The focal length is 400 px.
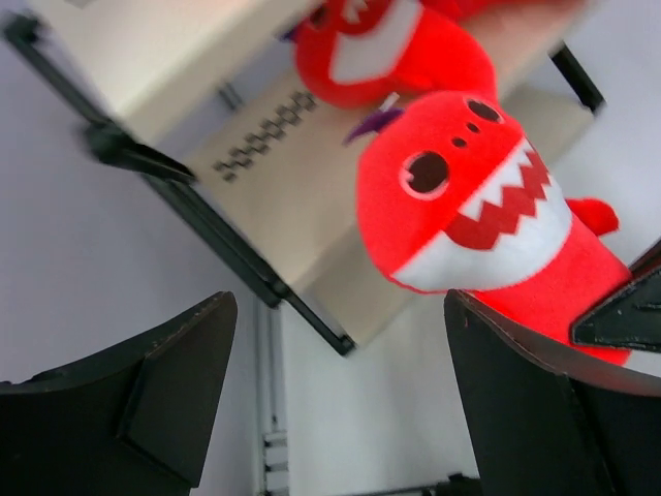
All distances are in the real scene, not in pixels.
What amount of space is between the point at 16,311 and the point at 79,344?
64 millimetres

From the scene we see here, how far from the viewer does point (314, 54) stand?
36.5cm

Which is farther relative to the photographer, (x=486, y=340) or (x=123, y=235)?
(x=123, y=235)

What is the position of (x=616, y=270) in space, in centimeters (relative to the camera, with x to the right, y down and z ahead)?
(15.1, 1.2, 21.6)

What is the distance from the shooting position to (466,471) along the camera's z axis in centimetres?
44.3

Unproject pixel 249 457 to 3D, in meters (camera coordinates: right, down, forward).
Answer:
(-0.119, 0.287, 0.551)

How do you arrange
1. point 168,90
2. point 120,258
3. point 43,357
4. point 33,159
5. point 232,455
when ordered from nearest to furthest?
point 168,90 < point 43,357 < point 33,159 < point 120,258 < point 232,455

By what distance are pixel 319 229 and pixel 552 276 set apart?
0.208m

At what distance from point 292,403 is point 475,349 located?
1.570ft

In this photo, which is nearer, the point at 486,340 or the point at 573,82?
the point at 486,340

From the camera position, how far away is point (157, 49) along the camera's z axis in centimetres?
21.0

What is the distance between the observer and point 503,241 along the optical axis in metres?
0.198

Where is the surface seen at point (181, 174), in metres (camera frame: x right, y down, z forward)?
(-0.135, -0.065, 0.351)

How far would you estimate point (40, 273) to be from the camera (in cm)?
36.3

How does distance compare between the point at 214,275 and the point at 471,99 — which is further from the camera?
the point at 214,275

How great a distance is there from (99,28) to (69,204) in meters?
0.226

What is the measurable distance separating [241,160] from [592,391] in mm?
441

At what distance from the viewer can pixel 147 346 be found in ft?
0.300

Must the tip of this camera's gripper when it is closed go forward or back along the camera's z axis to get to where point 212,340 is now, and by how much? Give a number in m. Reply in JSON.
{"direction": "back", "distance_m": 0.027}

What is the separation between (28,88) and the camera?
15.82 inches

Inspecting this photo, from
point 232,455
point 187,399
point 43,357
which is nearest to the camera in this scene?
point 187,399

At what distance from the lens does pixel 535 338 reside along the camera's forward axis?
9.5 centimetres

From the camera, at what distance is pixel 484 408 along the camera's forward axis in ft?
0.351

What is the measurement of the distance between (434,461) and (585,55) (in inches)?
25.44

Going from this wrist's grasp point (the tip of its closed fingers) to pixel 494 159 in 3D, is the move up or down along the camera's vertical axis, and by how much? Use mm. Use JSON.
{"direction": "up", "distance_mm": 62}

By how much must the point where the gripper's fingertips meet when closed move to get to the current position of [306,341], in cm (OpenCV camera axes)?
(-4.3, 11.4, 43.0)

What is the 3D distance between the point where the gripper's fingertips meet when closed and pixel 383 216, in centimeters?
7.1
